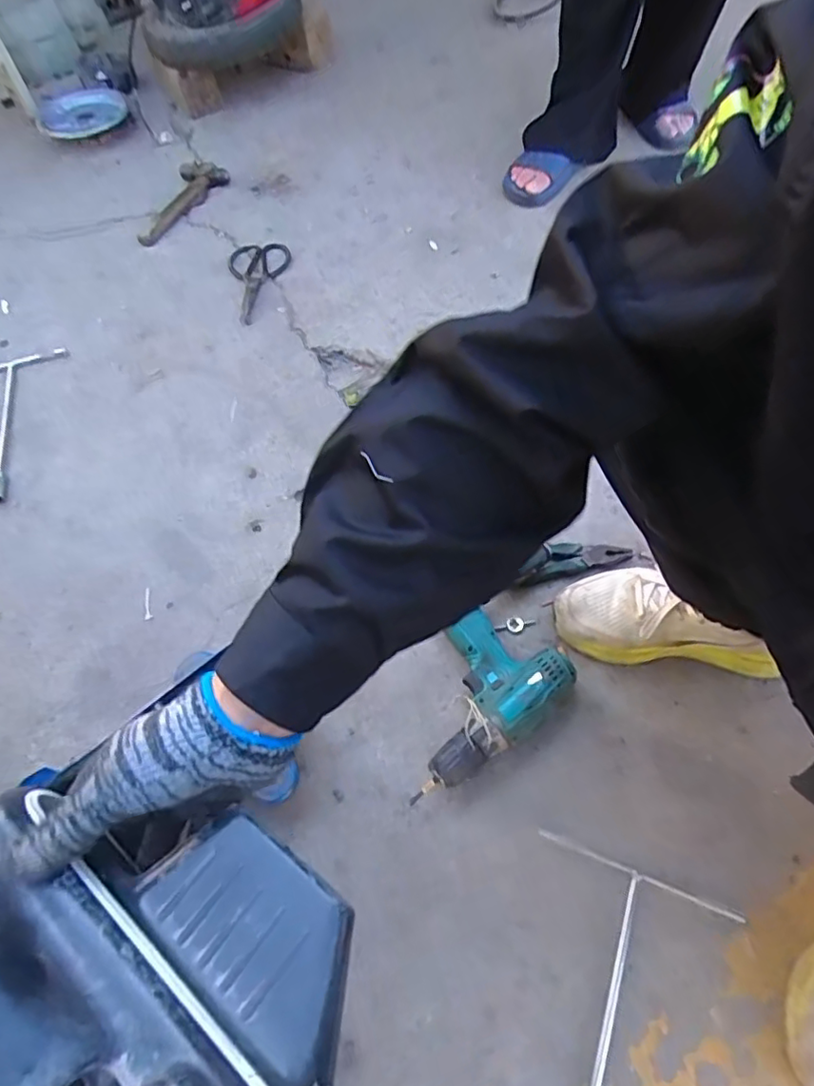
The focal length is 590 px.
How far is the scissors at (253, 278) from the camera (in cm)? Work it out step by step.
Opposite edges: (288, 247), (240, 319)
True span across the line of sight ≈ 15.1 cm
Apparent span = sqrt((288 - 240)^2 + (319 - 247)^2) = 87 px
Depth = focal length * true span / apparent span = 590 * 15.1 / 87 = 102.4 cm
